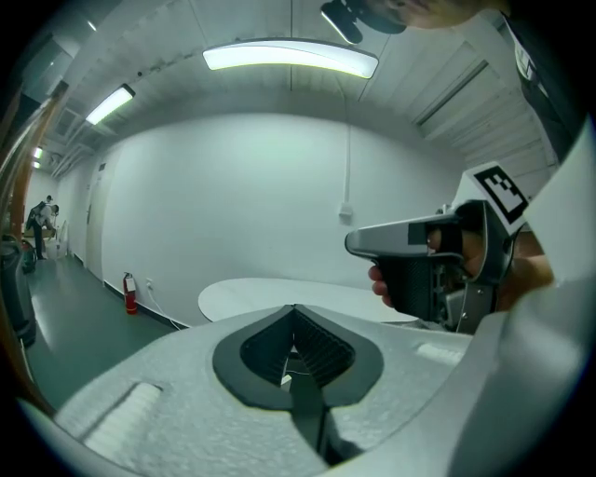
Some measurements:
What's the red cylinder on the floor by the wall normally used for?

It looks like a fire extinguisher, which is used to put out small fires.

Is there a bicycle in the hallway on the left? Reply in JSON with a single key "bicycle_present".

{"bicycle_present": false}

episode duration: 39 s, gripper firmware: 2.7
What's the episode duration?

The episode duration is 39 s.

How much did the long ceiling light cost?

I can't tell the light's price from a photo.

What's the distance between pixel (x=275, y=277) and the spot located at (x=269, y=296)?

34.6 cm.

